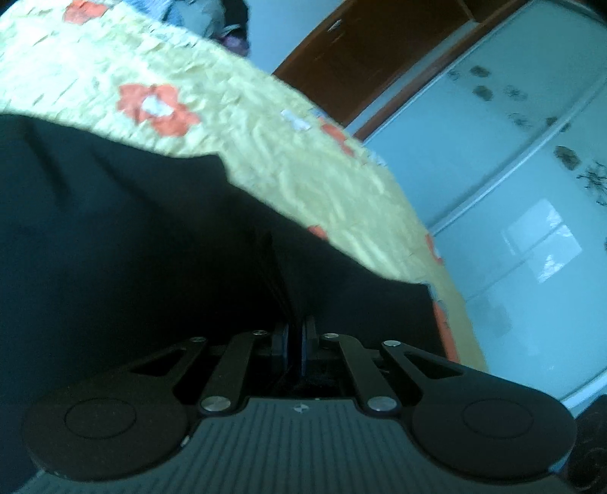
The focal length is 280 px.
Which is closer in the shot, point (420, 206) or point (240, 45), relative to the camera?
point (420, 206)

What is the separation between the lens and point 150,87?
22.3 centimetres

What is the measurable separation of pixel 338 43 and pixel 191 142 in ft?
7.84

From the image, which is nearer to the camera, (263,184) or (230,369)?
(230,369)

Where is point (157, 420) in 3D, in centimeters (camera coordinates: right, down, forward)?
(-3.3, 3.7, 5.0)

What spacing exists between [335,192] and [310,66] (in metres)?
2.24

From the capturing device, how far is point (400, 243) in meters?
0.45

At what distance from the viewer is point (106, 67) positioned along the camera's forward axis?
188 mm

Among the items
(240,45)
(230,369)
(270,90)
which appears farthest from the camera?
(240,45)

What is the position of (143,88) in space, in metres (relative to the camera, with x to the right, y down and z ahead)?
(-0.157, -0.165, 0.214)

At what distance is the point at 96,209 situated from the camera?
4.23 inches

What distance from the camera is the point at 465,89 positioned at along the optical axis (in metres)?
1.02

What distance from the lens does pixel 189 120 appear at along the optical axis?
0.24 m

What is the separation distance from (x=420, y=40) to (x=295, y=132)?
99.07 inches

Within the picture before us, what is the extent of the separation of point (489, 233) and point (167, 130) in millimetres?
943

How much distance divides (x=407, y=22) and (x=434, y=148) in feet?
5.62

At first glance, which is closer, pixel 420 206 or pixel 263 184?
pixel 263 184

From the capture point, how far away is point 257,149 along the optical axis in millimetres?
294

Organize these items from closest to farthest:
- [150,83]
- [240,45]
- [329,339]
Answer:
1. [329,339]
2. [150,83]
3. [240,45]

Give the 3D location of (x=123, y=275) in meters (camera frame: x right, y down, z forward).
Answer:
(-0.080, 0.009, 0.109)

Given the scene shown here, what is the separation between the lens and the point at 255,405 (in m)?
0.06

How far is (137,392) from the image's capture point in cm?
5.8

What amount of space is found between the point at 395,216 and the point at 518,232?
55.8 cm
